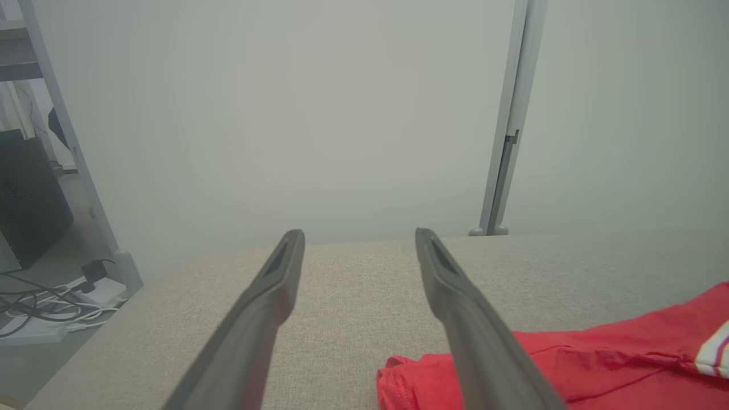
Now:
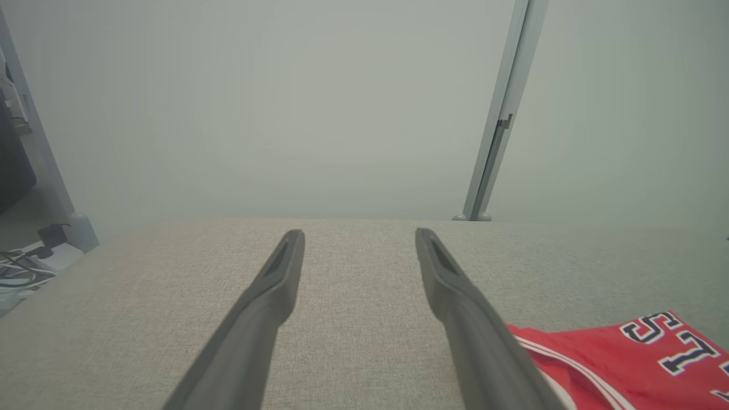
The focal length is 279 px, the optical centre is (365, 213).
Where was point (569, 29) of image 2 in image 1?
[565, 48]
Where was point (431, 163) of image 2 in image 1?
[444, 182]
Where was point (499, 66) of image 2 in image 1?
[501, 88]
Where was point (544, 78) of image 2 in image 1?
[546, 94]
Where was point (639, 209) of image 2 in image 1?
[657, 211]
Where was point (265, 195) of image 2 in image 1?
[290, 223]
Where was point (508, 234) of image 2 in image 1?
[523, 247]
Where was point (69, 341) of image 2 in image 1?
[147, 366]
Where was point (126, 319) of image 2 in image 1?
[192, 344]
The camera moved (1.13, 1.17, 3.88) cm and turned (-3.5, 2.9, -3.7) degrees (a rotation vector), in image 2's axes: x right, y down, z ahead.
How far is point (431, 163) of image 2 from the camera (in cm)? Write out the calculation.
Match in image 1: (444, 182)
Lens distortion: small
Without the rotation = (444, 182) rotated by (3.5, -2.9, 3.7) degrees = (432, 170)
Shift in y = 170 - 163 = 7 px, too small to triangulate
Depth by eye: about 68.9 cm
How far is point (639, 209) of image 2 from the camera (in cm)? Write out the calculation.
Match in image 1: (657, 211)
Lens distortion: too large to triangulate
Depth by eye: about 80.6 cm
